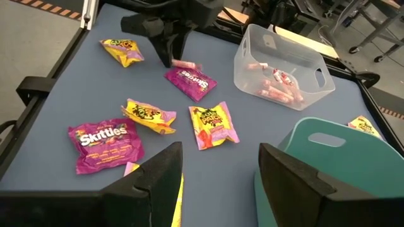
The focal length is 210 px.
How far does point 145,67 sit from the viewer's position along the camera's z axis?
0.376 meters

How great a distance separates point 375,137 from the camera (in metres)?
0.281

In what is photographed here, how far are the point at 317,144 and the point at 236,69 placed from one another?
22.2 cm

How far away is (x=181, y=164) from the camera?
9.7 centimetres

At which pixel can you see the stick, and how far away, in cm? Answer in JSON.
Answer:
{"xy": [184, 65], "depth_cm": 40.6}

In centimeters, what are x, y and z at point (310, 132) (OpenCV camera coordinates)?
(14.4, 2.4, 27.5)

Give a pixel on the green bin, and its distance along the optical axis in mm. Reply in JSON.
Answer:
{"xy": [334, 164], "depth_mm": 325}

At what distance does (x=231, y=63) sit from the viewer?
1.556ft

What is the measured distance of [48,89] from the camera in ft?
0.929

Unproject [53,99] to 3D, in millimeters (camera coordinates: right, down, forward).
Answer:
(-207, -20, 280)

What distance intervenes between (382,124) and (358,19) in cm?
403.6

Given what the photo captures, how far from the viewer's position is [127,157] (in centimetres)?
26.6

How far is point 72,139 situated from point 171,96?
16.3 cm

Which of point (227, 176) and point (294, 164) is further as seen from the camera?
point (227, 176)

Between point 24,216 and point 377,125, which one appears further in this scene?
point 377,125

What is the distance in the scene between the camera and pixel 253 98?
43.0 centimetres

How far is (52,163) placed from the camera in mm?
237

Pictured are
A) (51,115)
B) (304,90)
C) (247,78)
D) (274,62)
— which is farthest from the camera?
(274,62)

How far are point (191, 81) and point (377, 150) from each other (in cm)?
31.0
